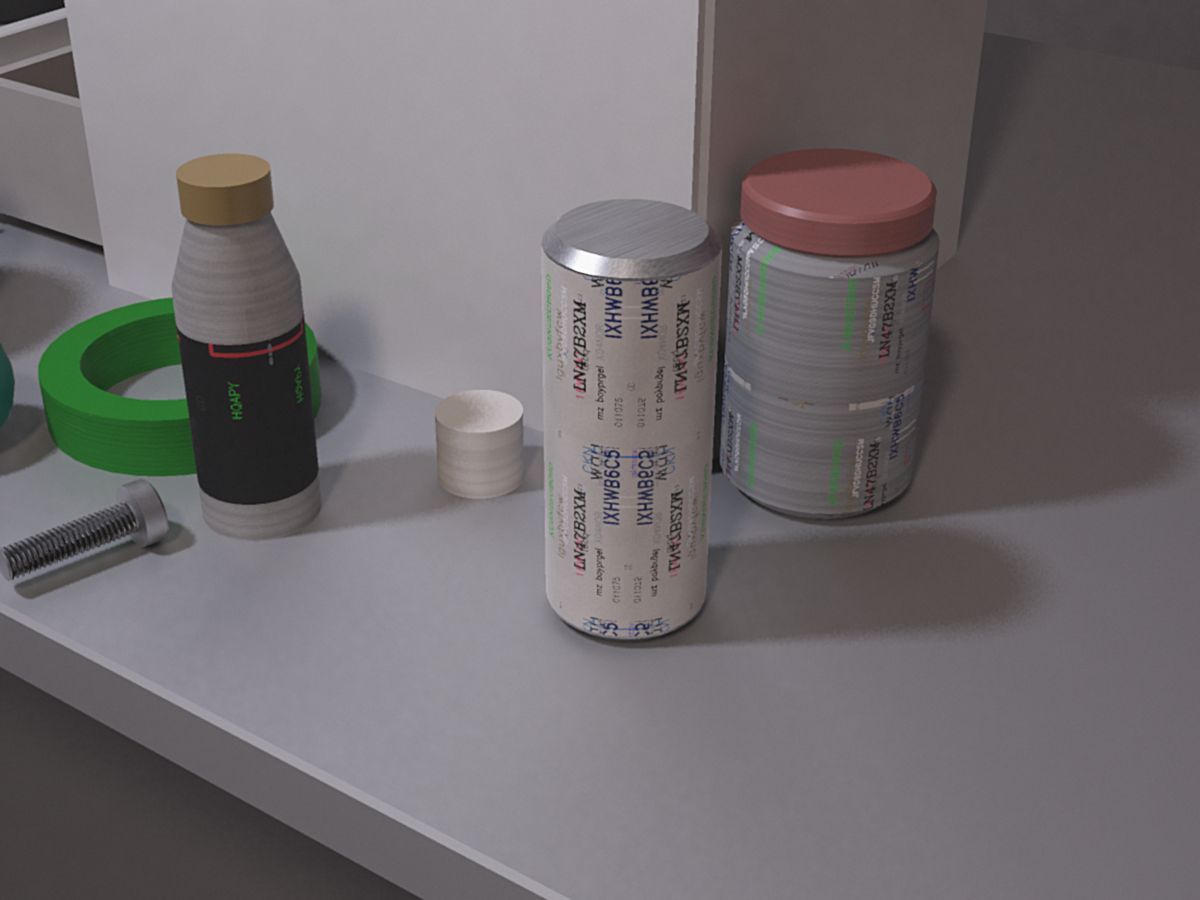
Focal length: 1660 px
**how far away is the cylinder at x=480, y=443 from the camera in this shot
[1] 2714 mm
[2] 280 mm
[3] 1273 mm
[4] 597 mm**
4

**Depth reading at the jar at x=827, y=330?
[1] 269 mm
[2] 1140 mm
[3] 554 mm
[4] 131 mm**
3

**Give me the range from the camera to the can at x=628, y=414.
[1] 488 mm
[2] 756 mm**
1

